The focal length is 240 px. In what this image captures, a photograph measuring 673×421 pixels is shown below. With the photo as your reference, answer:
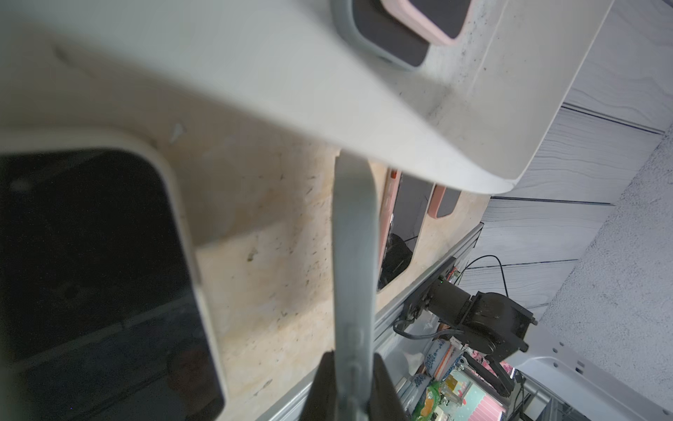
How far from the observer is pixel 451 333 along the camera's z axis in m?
0.404

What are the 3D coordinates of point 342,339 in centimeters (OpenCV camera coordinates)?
(0.0, 3.0, 6.3)

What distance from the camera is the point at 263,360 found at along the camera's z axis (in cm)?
17.1

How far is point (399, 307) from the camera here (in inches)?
13.64

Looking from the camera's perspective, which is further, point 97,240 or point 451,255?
point 451,255

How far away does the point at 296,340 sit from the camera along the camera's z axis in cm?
18.7

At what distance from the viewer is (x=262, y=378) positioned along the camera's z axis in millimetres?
176

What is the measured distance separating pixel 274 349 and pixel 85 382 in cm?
11.0

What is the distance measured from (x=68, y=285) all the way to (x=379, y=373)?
96 mm

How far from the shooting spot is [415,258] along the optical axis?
321 mm

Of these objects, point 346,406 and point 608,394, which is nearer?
point 346,406

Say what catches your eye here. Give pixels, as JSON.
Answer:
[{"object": "phone", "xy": [355, 255]}]

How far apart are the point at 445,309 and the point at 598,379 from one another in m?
0.205

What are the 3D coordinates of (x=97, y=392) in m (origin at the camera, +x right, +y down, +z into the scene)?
(-0.087, 0.057, 0.083)

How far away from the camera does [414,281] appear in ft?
1.181

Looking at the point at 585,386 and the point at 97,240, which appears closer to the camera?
the point at 97,240

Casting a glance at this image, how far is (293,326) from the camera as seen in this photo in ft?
0.591

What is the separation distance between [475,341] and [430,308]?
81mm
